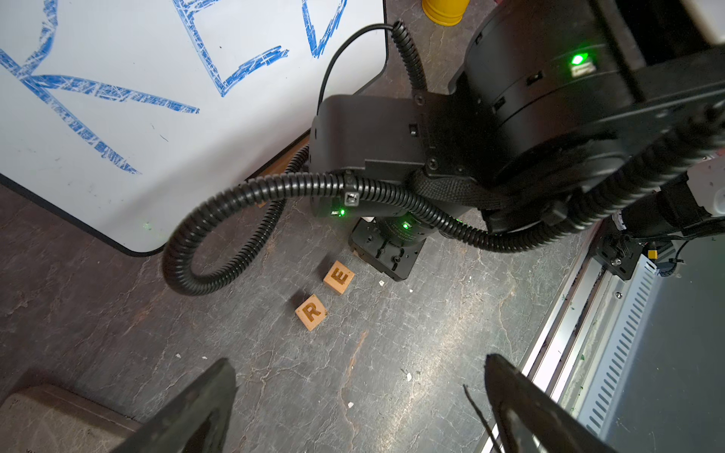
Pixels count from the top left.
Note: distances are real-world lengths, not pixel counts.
Operator: What distance separates the spot at (63, 333) from the spot at (661, 275)?
Robot: roughly 86.5 cm
Operator: Which has the larger distance to the camera, the spot at (661, 275) or the spot at (553, 113)?
Robot: the spot at (661, 275)
Operator: Which is the more distant of the spot at (552, 133) and the spot at (63, 333)?
Robot: the spot at (63, 333)
